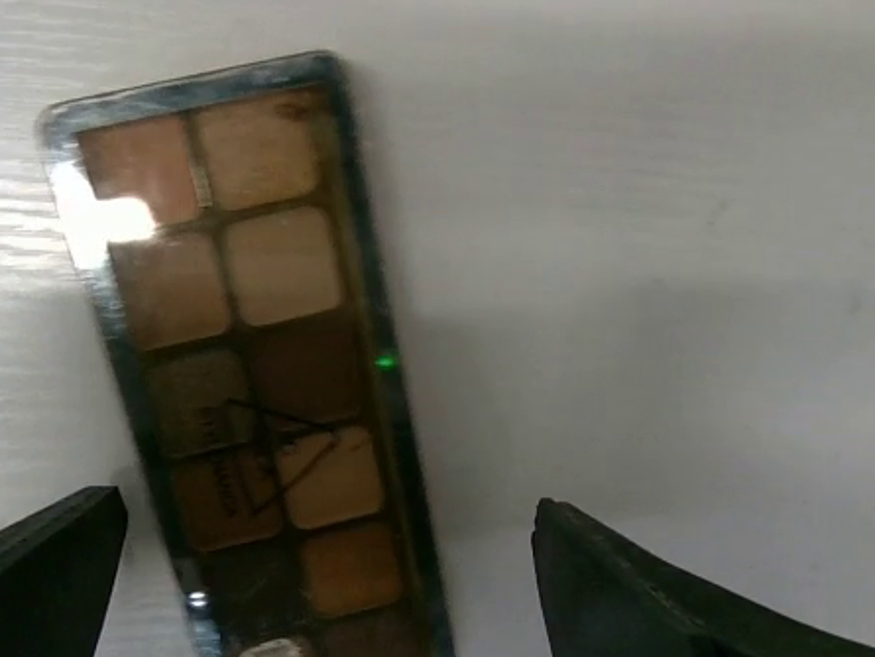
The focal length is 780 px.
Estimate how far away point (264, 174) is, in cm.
13.5
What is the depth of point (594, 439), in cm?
16.3
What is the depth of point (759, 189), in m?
0.153
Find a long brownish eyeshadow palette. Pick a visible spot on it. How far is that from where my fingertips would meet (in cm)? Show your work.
Where the fingertips would meet: pixel (322, 512), depth ≈ 14.9 cm
Long brownish eyeshadow palette: pixel (211, 197), depth ≈ 13.5 cm
Forward = object depth - fingertip depth = 13.5 - 14.9 = -1.4 cm
Right of the fingertips ≈ -1.9 cm
Down from the fingertips ≈ -5.7 cm
Straight-line distance = √(forward² + right² + down²) = √((-1.4)² + (-1.9)² + (-5.7)²) = 6.2 cm
